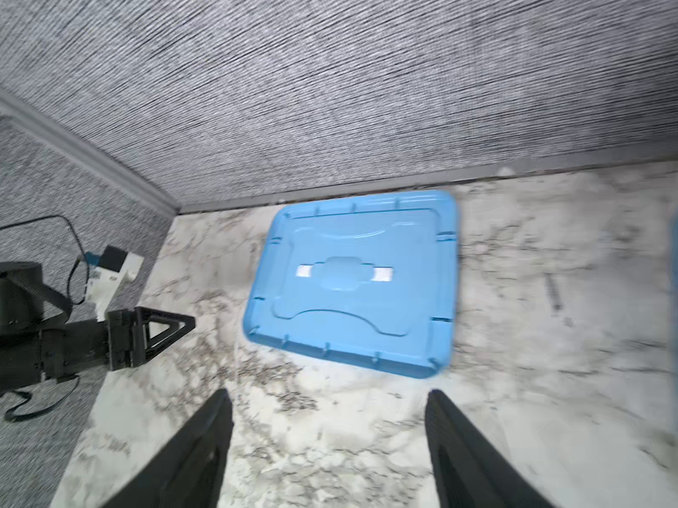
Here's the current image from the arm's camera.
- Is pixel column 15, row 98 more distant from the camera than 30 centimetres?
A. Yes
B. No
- A. Yes
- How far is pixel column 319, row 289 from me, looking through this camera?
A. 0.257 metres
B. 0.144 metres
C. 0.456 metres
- C. 0.456 metres
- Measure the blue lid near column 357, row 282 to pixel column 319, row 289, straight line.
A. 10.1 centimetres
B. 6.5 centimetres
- B. 6.5 centimetres
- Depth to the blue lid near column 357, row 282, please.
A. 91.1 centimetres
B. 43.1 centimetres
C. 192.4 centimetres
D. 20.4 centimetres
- B. 43.1 centimetres
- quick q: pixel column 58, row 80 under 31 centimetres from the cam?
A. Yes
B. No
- B. No
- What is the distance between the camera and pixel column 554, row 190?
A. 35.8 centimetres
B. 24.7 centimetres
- A. 35.8 centimetres
